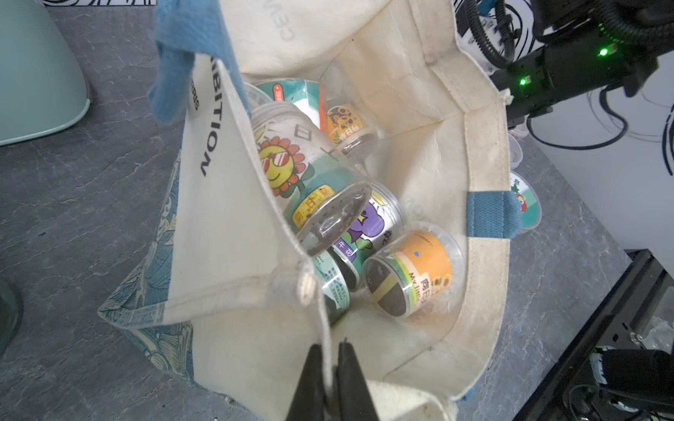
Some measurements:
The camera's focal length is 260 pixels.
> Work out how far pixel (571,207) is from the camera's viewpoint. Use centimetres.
About 50.4 centimetres.
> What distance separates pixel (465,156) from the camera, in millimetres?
About 226 millimetres.
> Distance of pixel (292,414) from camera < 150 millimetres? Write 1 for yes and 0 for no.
1
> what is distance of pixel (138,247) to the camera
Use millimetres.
About 255 millimetres.
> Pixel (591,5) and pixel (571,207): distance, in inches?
About 15.9 inches.
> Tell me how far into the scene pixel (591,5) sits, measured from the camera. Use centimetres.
About 21.6 centimetres.
